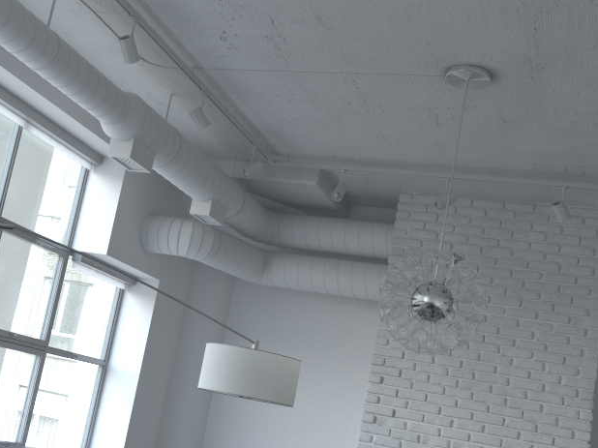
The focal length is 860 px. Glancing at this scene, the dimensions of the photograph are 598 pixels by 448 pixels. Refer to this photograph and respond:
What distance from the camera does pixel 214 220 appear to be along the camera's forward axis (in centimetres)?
658

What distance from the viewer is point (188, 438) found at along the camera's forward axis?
7.56 m

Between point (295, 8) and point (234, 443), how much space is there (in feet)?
14.7

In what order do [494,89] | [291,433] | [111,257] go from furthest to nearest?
[291,433] → [111,257] → [494,89]

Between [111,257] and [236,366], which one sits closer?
[236,366]

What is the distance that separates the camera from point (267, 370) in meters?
3.57

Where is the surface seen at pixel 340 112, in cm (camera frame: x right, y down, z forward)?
(26, -73, 571)

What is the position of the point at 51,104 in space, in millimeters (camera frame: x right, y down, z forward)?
(-1640, -791, 5631)

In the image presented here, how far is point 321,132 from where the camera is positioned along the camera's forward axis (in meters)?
6.13

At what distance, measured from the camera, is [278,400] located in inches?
141

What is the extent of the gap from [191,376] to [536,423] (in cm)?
299

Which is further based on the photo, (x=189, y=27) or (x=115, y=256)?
(x=115, y=256)

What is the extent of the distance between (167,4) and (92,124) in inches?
68.0

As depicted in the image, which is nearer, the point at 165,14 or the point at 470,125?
the point at 165,14

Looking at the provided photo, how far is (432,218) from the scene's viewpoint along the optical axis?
23.1ft

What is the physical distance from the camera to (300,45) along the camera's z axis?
4.82m

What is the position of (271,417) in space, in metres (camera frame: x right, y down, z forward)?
(-0.25, 1.73, 7.58)

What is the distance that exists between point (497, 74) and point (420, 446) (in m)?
3.09

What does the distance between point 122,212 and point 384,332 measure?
2285mm

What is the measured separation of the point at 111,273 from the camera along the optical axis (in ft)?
22.8

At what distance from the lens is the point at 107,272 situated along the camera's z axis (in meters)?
6.88

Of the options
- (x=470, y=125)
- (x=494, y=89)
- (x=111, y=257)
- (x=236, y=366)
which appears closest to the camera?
(x=236, y=366)

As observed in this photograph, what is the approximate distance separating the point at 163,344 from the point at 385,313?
3448mm
